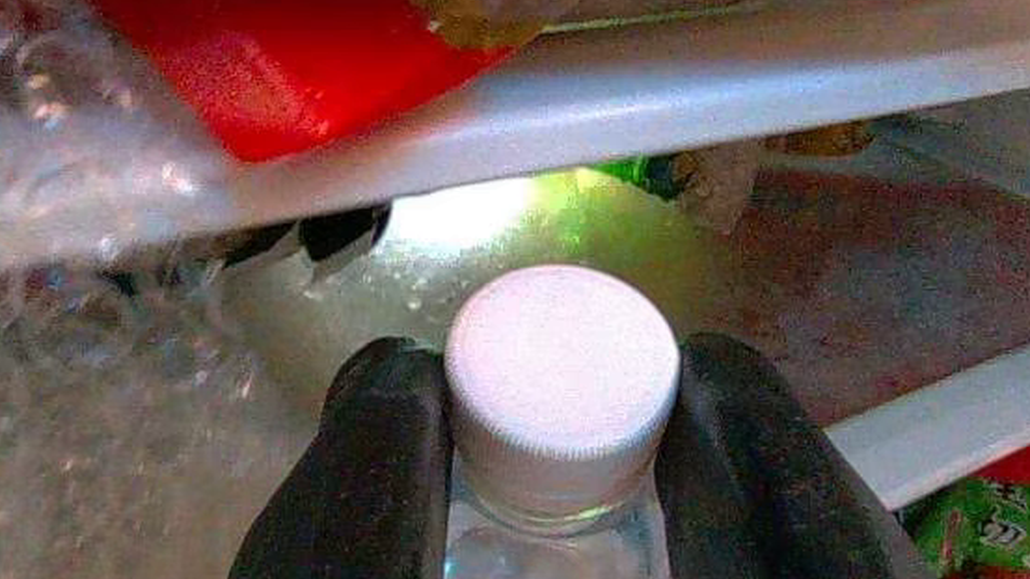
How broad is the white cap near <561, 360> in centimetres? 2.6 cm.
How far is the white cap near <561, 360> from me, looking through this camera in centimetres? 9.0 cm.
